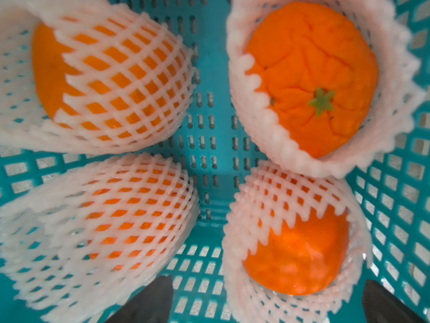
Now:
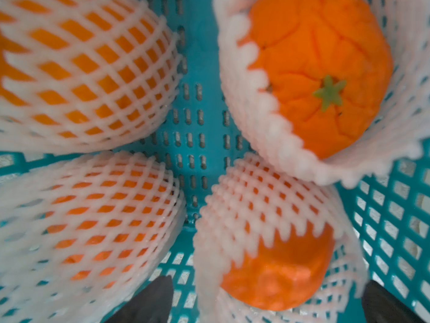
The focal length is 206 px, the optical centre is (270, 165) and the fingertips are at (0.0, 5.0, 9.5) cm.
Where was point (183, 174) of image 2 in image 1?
[196, 173]
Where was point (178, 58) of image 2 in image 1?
[192, 71]
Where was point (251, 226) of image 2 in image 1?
[262, 221]
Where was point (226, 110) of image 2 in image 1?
[235, 115]
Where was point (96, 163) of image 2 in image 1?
[124, 163]
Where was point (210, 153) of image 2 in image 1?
[220, 154]
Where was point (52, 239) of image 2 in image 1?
[93, 223]
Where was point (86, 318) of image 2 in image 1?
[118, 293]
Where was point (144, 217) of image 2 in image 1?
[164, 209]
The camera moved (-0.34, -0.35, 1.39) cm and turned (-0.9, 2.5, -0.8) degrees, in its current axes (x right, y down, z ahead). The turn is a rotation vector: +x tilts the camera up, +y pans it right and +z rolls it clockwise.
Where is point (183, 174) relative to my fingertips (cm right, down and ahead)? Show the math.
Same point in image 1: (196, 173)
Lens distortion: small
With the camera's turn undone = (196, 173) rotated by (0.9, -2.5, 0.8) degrees = (186, 169)
Parallax in y = 169 - 174 = -5 px, too small to triangulate
Estimated depth ≈ 15.3 cm
Right of the camera = (x - centre x) * depth / focal length = (183 - 270) * 15.3 / 206 = -6.5 cm
Down from the camera = (y - centre y) * depth / focal length = (174 - 165) * 15.3 / 206 = 0.7 cm
Offset = (right, down, depth) - fingertips = (-6.5, 0.7, 15.3) - (0.0, 5.0, 9.5) = (-6.5, -4.3, 5.8) cm
Between the fingers? no
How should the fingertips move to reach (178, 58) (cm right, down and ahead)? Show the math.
Same point in image 1: (192, 71)
Lens distortion: small
With the camera's turn undone = (192, 71) rotated by (0.9, -2.5, 0.8) degrees = (182, 64)
Parallax in y = 64 - 58 = 6 px, too small to triangulate
Estimated depth ≈ 12.1 cm
Right of the camera ≈ -5.4 cm
Down from the camera ≈ -5.9 cm
Offset = (right, down, depth) - fingertips = (-5.4, -5.9, 12.1) - (0.0, 5.0, 9.5) = (-5.4, -10.9, 2.6) cm
Between the fingers? no
